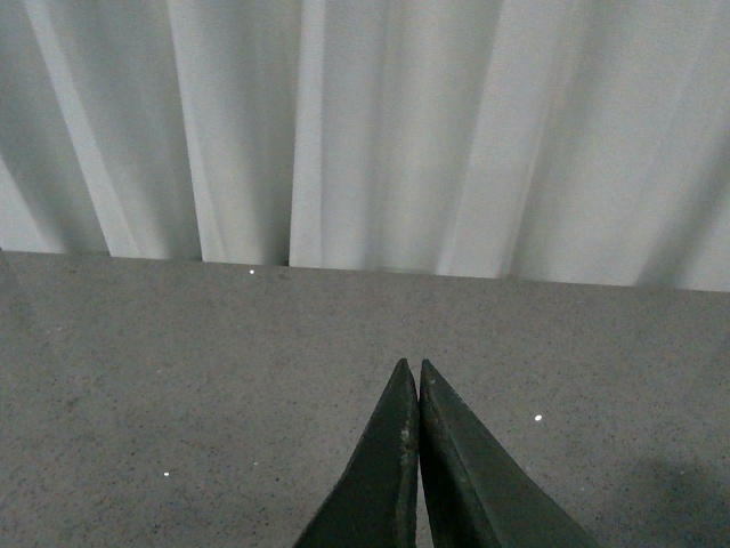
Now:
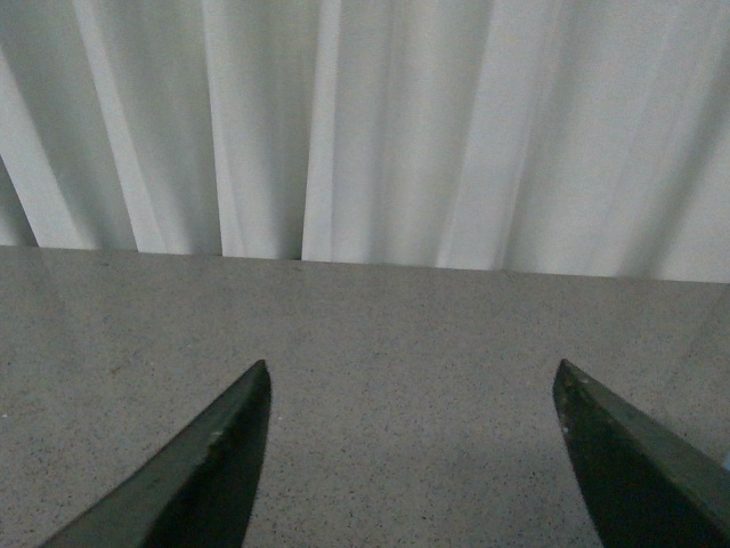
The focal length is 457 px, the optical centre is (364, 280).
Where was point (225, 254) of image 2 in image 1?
[205, 258]
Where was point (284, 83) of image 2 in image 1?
[266, 71]
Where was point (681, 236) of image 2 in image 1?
[709, 243]
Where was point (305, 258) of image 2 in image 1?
[292, 264]
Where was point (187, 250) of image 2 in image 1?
[163, 254]
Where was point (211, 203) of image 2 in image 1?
[189, 204]
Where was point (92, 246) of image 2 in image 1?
[60, 249]
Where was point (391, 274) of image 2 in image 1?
[387, 283]
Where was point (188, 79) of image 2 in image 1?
[157, 66]
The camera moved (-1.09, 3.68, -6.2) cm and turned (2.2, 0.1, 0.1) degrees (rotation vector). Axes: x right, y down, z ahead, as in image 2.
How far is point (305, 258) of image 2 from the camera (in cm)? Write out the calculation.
Match in image 1: (292, 264)
Lens distortion: small
Without the rotation = (292, 264) rotated by (-2.2, -0.1, -0.1) degrees = (291, 282)
Shift in y = 282 - 258 = 24 px
Pixels from centre = 282 - 280 = 2 px
Depth = (focal length * move down - pixels from centre * move ahead) / shift = (457 * 3.68 - 2 * (-6.2)) / 24 = (1681.76 - (-12.4)) / 24 = 1694.16 / 24 = 70.6 cm
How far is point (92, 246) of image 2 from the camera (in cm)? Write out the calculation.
Match in image 1: (60, 249)
Lens distortion: small
Without the rotation = (60, 249) rotated by (-2.2, -0.1, -0.1) degrees = (59, 267)
Shift in x = 59 - 92 = -33 px
Pixels from centre = 59 - 364 = -305 px
Depth = (focal length * move right - pixels from centre * move ahead) / shift = (457 * (-1.09) - (-305) * (-6.2)) / (-33) = (-498.13 - 1891) / (-33) = -2389.13 / (-33) = 72.4 cm
